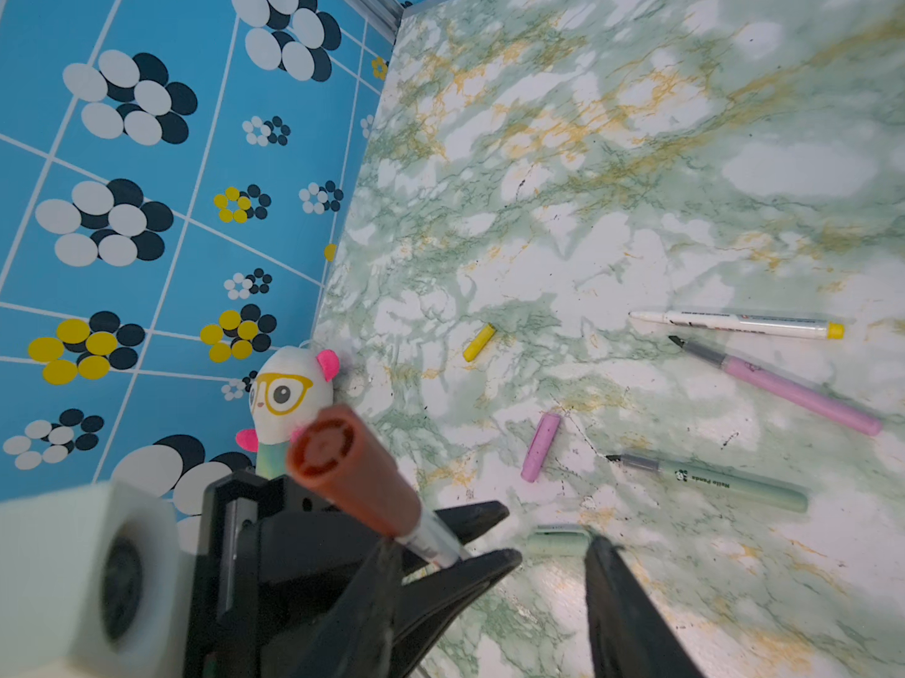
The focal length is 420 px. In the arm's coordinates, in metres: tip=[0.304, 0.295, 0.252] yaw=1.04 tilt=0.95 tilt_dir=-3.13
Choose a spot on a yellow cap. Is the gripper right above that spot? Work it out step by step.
Yellow cap: pixel (479, 340)
Going straight down, the gripper lands at: (692, 501)
Offset right in the image: about -0.171 m
Offset up in the image: about 0.131 m
Image right, in the arm's axes = (cos(yaw), sin(yaw)) = (cos(1.04), sin(1.04)) = (0.506, 0.862)
Image up, in the arm's axes = (-sin(yaw), cos(yaw)) = (-0.862, 0.506)
Move = offset right * image right + offset up * image up = -0.171 * (0.506, 0.862) + 0.131 * (-0.862, 0.506) = (-0.199, -0.081) m
New position = tip + move = (0.304, 0.295) + (-0.199, -0.081) = (0.105, 0.214) m
Distance to move = sqrt((-0.199)^2 + (-0.081)^2) = 0.215 m
Lined up (within 0.02 m)? 0.215 >= 0.02, so no
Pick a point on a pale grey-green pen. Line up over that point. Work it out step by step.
Pale grey-green pen: pixel (719, 483)
Going straight down, the gripper lands at: (692, 501)
Offset right in the image: about 0.018 m
Offset up in the image: about 0.011 m
Image right, in the arm's axes = (cos(yaw), sin(yaw)) = (cos(1.04), sin(1.04)) = (0.506, 0.862)
Image up, in the arm's axes = (-sin(yaw), cos(yaw)) = (-0.862, 0.506)
Move = offset right * image right + offset up * image up = 0.018 * (0.506, 0.862) + 0.011 * (-0.862, 0.506) = (0.000, 0.021) m
New position = tip + move = (0.304, 0.295) + (0.000, 0.021) = (0.304, 0.316) m
Distance to move = sqrt(0.000^2 + 0.021^2) = 0.021 m
Lined up already (within 0.02 m)? 0.021 >= 0.02, so no
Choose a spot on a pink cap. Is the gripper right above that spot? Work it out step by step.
Pink cap: pixel (541, 446)
Going straight down, the gripper lands at: (692, 501)
Offset right in the image: about -0.107 m
Offset up in the image: about 0.036 m
Image right, in the arm's axes = (cos(yaw), sin(yaw)) = (cos(1.04), sin(1.04)) = (0.506, 0.862)
Image up, in the arm's axes = (-sin(yaw), cos(yaw)) = (-0.862, 0.506)
Move = offset right * image right + offset up * image up = -0.107 * (0.506, 0.862) + 0.036 * (-0.862, 0.506) = (-0.085, -0.074) m
New position = tip + move = (0.304, 0.295) + (-0.085, -0.074) = (0.219, 0.221) m
Distance to move = sqrt((-0.085)^2 + (-0.074)^2) = 0.113 m
Lined up (within 0.02 m)? 0.113 >= 0.02, so no
